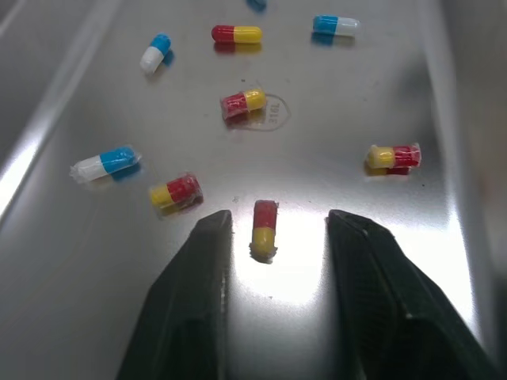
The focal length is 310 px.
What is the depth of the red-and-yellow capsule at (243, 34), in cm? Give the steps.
Actual size: about 2.2 cm
Edges: (211, 33), (261, 35)
Apparent size = sqrt((261 - 211)^2 + (35 - 33)^2) = 50 px
Distance from the camera = focal length * actual size / apparent size = 310 * 2.2 / 50 = 13.6 cm
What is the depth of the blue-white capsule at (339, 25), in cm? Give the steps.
Actual size: about 2.1 cm
Edges: (313, 22), (359, 28)
Apparent size = sqrt((359 - 313)^2 + (28 - 22)^2) = 46 px
Distance from the camera = focal length * actual size / apparent size = 310 * 2.1 / 46 = 14.2 cm
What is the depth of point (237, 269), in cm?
9.6
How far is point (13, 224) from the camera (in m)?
0.104
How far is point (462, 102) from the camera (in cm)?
11.5
